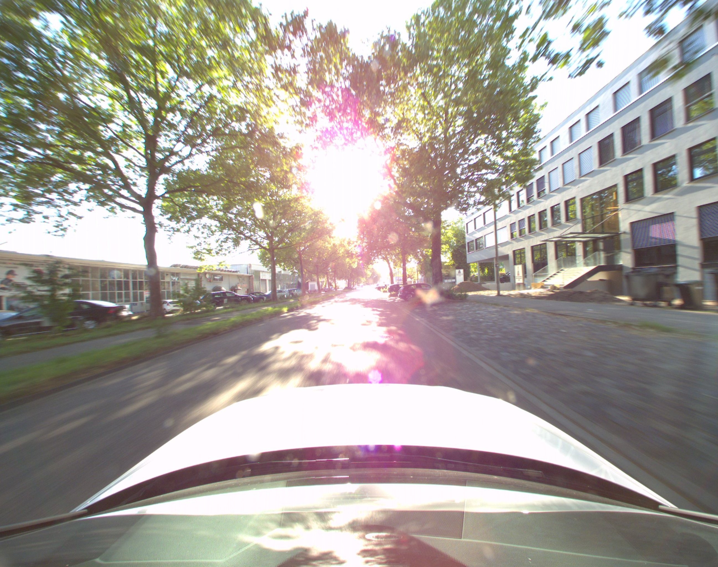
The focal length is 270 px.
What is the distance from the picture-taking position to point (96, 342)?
824 centimetres

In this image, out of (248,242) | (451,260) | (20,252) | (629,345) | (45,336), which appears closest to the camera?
(629,345)

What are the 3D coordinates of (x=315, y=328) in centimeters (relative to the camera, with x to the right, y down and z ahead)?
(-172, 161, 944)

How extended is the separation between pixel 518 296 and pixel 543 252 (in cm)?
1701

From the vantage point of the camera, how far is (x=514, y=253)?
32.5 meters

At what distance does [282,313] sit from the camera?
1662 cm

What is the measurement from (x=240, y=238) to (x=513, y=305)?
30.6m

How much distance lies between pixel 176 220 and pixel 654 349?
20.8m

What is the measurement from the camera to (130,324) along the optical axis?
11.4m

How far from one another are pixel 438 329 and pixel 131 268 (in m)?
33.4

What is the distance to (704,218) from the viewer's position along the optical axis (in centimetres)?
1426

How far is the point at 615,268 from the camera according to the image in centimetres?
1936

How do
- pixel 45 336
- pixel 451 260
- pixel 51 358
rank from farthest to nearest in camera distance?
pixel 451 260, pixel 45 336, pixel 51 358

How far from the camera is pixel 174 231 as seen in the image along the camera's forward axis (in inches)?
666

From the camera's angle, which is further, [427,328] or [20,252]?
[20,252]

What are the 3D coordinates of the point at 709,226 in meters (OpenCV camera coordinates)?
(18.11, -2.87, 14.09)

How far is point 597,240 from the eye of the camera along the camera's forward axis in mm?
20997

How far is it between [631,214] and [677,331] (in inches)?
690

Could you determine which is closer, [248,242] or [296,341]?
[296,341]

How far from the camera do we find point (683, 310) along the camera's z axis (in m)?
7.61

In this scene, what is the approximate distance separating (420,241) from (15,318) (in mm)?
27167

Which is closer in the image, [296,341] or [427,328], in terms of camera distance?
[296,341]

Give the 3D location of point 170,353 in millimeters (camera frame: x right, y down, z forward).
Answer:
(-5049, 1841, 7006)
